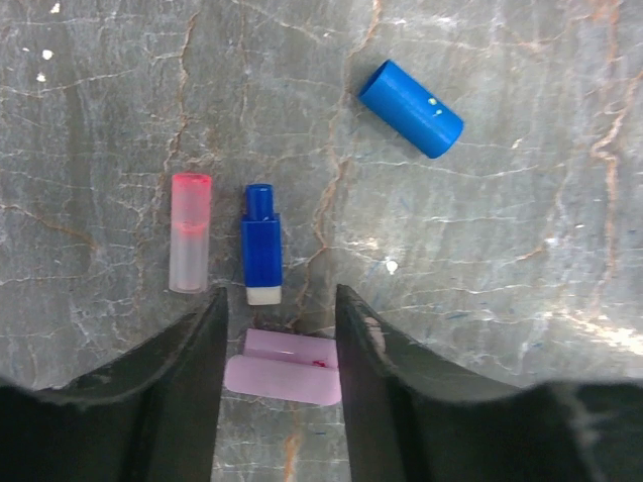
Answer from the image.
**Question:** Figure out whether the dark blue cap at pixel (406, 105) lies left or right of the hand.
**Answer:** Right, judging by the image.

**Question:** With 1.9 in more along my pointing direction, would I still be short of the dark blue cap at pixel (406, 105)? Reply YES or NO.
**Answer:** NO

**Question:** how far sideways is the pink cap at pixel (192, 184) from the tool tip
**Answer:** 2.8 cm to the left, more or less.

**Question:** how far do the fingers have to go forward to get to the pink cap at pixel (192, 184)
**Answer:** 2.2 cm more.

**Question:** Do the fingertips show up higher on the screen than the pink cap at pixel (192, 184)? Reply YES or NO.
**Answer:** NO.

